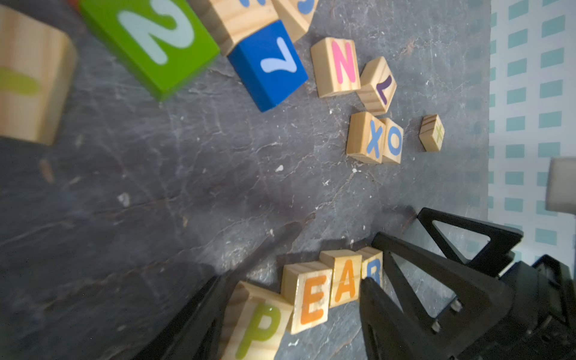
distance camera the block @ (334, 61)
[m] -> 0.124 metres or so.
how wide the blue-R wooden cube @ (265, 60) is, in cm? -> I'd estimate 3.1 centimetres.
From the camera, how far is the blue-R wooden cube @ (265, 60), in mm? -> Estimated at 94 millimetres.
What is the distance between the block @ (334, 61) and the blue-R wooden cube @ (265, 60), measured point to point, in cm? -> Close to 5.2 centimetres.
